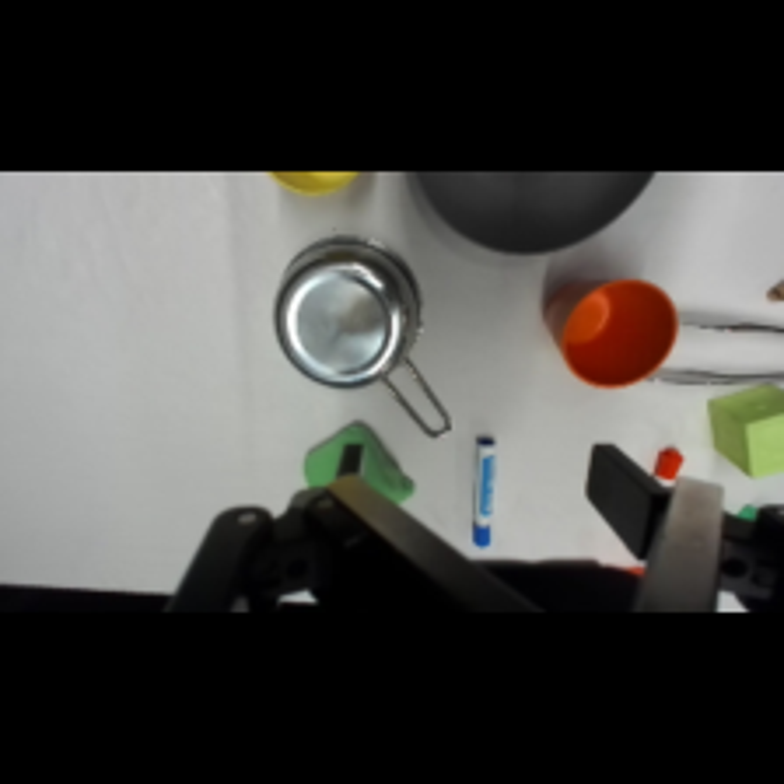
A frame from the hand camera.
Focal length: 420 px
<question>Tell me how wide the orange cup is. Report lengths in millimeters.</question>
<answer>83</answer>
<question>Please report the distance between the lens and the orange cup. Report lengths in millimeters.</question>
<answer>356</answer>
